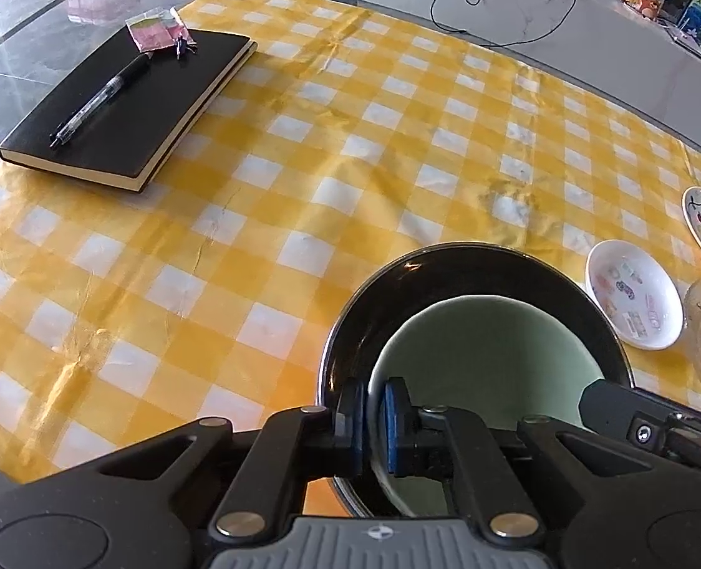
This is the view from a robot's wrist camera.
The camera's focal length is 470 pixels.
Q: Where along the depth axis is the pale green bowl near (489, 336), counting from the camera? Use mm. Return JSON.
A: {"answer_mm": 166}
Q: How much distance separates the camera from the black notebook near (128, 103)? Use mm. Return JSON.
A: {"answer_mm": 304}
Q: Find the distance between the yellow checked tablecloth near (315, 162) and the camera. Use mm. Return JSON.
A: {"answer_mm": 328}
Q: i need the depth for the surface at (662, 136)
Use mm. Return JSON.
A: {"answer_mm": 466}
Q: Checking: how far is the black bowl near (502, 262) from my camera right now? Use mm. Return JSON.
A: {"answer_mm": 171}
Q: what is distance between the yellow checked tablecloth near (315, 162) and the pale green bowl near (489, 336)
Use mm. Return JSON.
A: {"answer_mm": 209}
